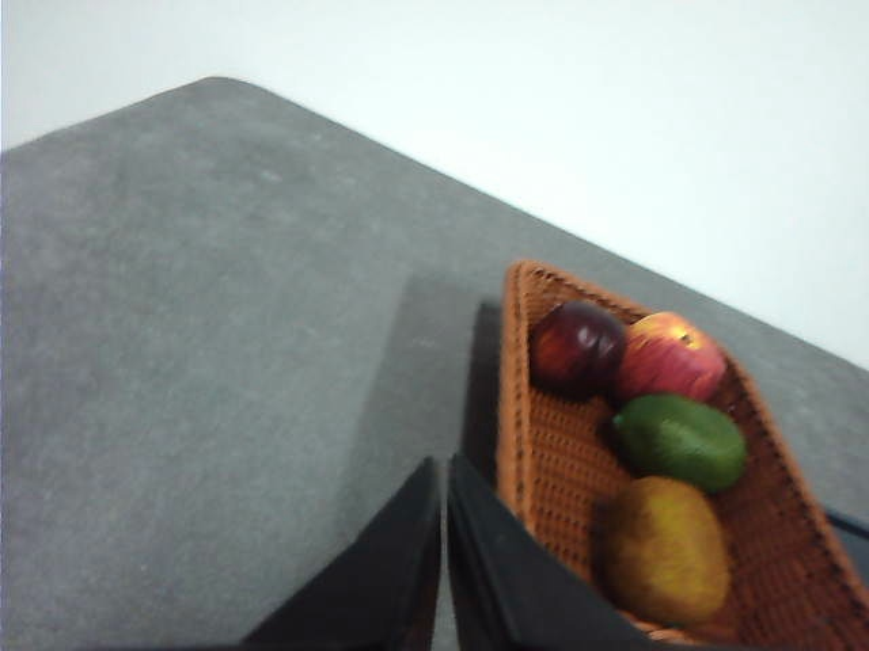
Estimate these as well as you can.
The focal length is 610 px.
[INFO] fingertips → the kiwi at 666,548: 19 cm
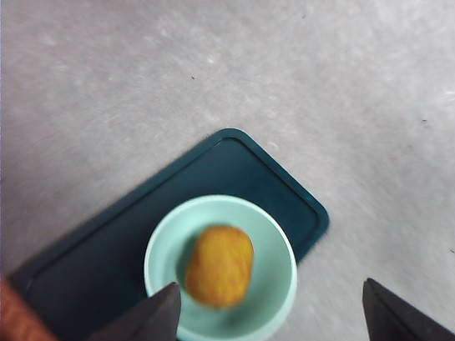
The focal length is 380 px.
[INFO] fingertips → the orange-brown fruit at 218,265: 19 cm
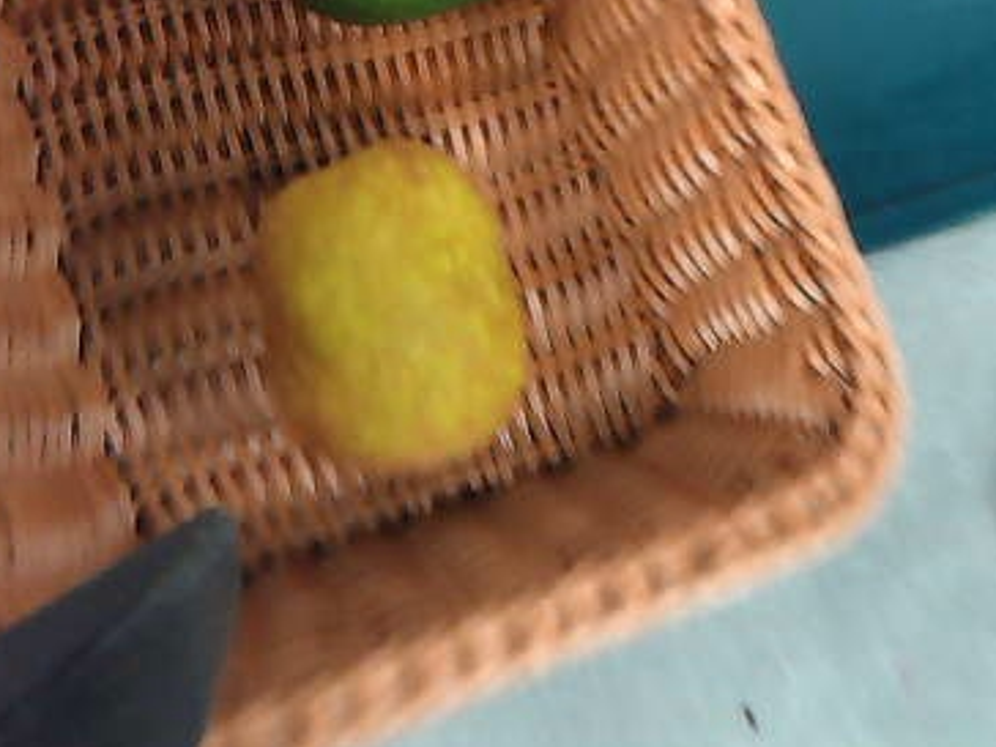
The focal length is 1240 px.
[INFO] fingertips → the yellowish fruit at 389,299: 14 cm
